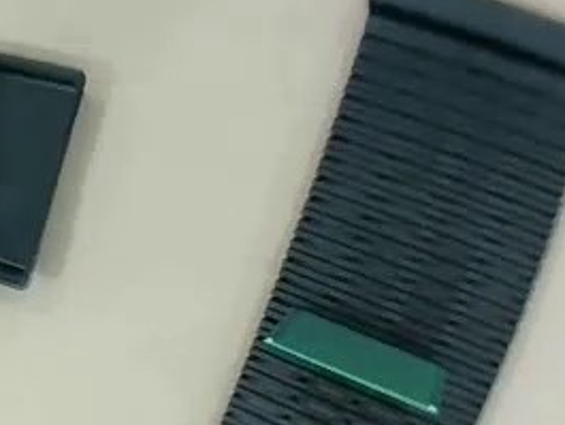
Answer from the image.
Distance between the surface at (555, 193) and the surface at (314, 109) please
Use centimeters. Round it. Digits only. 19
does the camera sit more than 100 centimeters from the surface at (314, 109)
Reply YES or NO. NO.
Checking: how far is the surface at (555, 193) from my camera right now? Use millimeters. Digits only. 533
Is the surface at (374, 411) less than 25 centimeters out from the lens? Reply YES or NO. NO.
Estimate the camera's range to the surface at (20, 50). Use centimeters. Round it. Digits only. 64
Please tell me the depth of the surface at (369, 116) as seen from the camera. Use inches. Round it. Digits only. 22
